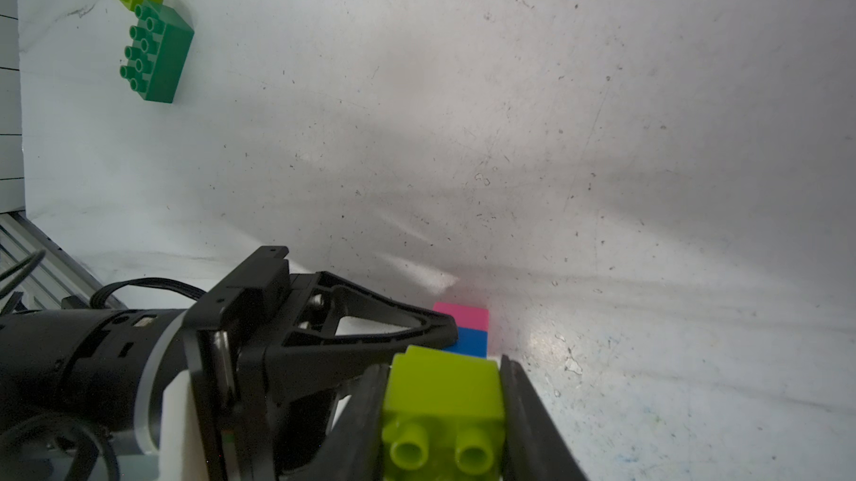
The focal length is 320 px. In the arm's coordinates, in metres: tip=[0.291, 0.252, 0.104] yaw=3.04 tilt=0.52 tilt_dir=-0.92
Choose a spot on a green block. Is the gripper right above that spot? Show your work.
Green block: at (442, 412)
Where the gripper would land: (443, 383)
Offset right in the image ≈ 0.007 m
Offset up in the image ≈ 0.008 m (measured in the arm's xy plane; from this camera angle, the point appears below the landing spot)
Image right, in the arm's axes = (cos(yaw), sin(yaw)) = (cos(3.04), sin(3.04)) = (-0.995, 0.101)
Image up, in the arm's axes = (-sin(yaw), cos(yaw)) = (-0.101, -0.995)
Move = offset right × image right + offset up × image up = 0.007 × (-0.995, 0.101) + 0.008 × (-0.101, -0.995) = (-0.008, -0.007) m
New position = tip + move = (0.291, 0.252) + (-0.008, -0.007) = (0.283, 0.245) m
Distance to move = √((-0.008)² + (-0.007)²) = 0.011 m
Lined up (within 0.02 m)? 0.011 < 0.02, so yes
